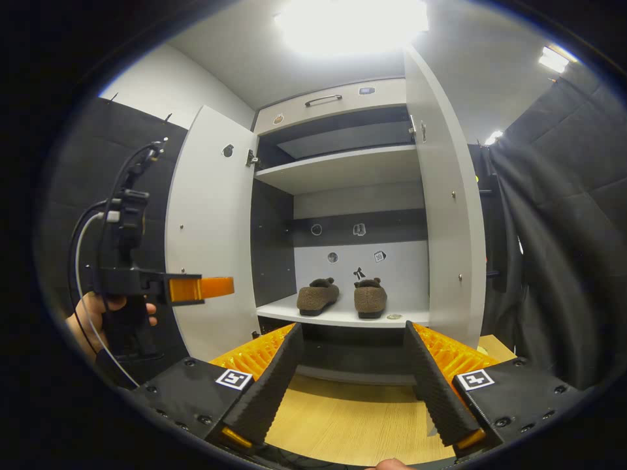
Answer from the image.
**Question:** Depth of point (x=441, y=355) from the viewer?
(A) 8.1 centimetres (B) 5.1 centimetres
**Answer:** (A) 8.1 centimetres

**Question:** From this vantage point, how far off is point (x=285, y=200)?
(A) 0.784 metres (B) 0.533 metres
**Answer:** (A) 0.784 metres

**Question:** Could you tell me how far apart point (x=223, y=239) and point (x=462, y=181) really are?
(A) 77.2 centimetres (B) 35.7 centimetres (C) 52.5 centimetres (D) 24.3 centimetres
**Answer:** (C) 52.5 centimetres

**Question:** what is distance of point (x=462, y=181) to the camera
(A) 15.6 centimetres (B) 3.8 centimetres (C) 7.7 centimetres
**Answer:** (A) 15.6 centimetres

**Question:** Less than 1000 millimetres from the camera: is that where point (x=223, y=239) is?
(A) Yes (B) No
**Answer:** (A) Yes

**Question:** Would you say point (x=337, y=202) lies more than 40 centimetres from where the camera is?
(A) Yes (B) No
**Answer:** (A) Yes

